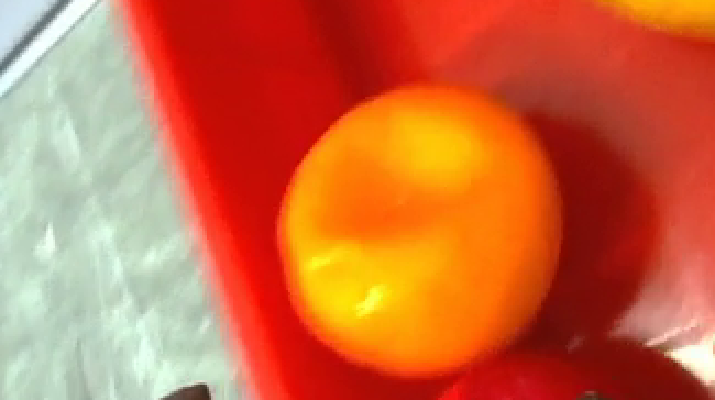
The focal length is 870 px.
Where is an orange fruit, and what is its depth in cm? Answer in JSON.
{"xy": [423, 209], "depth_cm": 23.1}
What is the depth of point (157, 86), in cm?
27.0
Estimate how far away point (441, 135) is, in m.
0.232
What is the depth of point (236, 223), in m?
0.258
